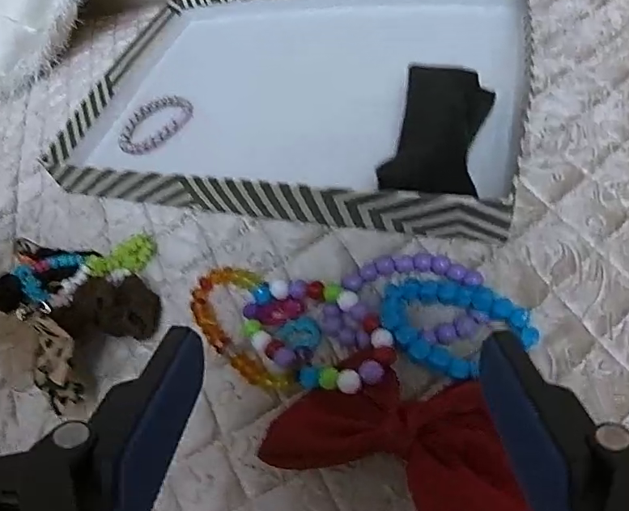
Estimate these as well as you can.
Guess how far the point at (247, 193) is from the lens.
26.3 cm
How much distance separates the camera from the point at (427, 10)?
35.2 cm
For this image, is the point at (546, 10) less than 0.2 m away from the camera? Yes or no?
no
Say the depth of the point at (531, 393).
9.0 cm
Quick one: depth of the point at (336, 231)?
26.7 cm
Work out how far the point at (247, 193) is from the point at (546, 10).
27.5 cm
